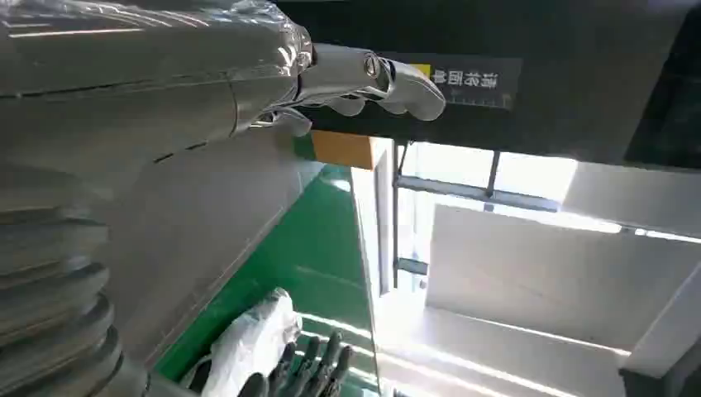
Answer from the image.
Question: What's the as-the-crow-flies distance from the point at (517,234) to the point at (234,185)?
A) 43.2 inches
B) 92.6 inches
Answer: B

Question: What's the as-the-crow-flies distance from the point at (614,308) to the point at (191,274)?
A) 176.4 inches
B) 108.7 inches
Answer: B

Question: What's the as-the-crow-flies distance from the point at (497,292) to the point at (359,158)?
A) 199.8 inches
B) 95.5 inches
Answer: B

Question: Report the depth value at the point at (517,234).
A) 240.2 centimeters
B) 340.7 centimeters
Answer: A

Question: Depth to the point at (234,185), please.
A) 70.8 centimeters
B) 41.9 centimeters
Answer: B

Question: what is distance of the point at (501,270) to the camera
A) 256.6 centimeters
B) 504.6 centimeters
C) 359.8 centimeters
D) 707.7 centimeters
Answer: A

